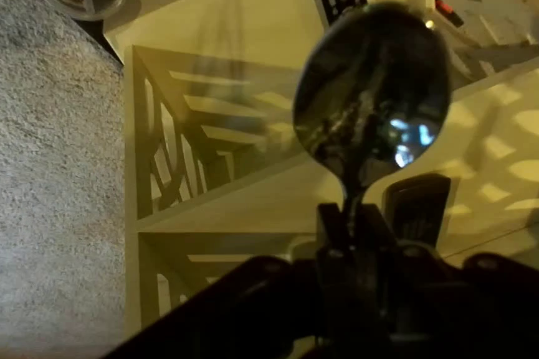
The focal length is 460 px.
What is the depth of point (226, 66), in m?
0.650
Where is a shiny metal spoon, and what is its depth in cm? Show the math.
Pixel: (373, 91)
Edge pixels: (313, 158), (432, 30)
Size in the image = sqrt((432 - 313)^2 + (158 - 30)^2) = 175 px
Physical size: about 4.9 cm
Depth = focal length * physical size / size in the image = 460 * 4.9 / 175 = 12.9 cm
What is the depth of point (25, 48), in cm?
105.8
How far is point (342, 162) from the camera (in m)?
0.142
